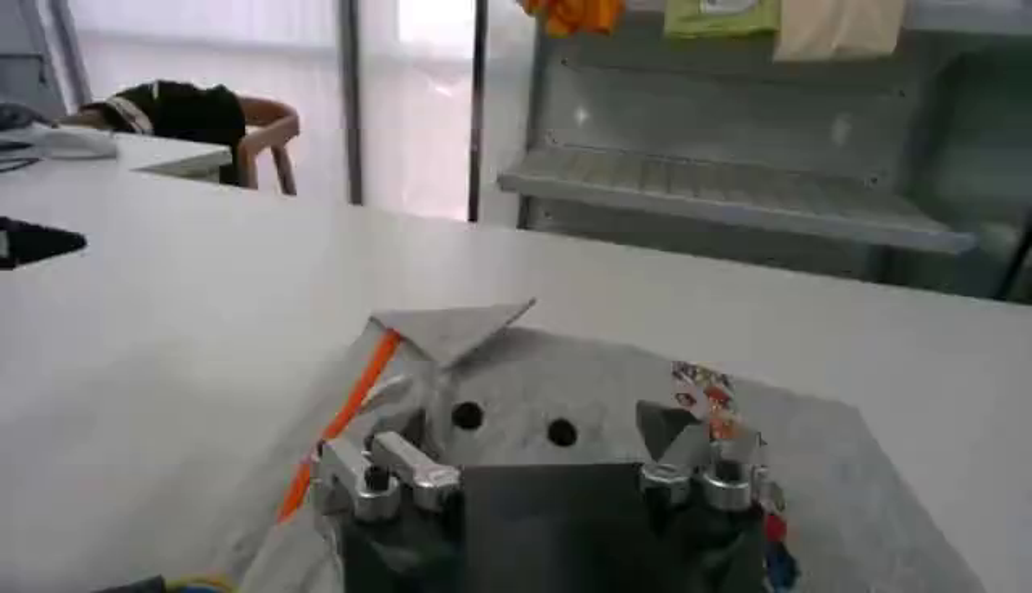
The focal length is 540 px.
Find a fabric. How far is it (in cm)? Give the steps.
Location: (832, 29)
Edge pixels: (781, 30), (898, 30)
Size in pixels = 898 - 781 = 117 px
Real size ≈ 18.3 cm
Depth = focal length · real size / size in pixels = 540 · 18.3 / 117 = 84.5 cm
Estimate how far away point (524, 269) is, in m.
0.499
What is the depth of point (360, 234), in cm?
55.3
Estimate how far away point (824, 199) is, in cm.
111.8
